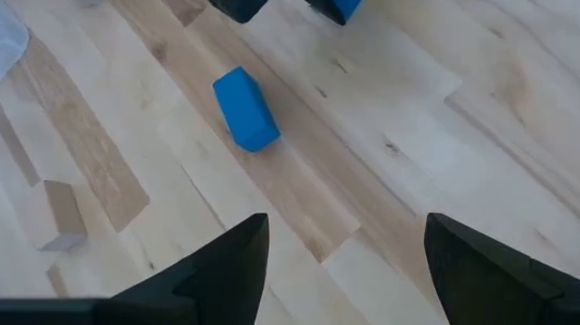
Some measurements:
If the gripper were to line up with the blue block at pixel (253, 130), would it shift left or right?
Left, I think.
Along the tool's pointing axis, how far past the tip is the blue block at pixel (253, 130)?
About 176 mm, forward only.
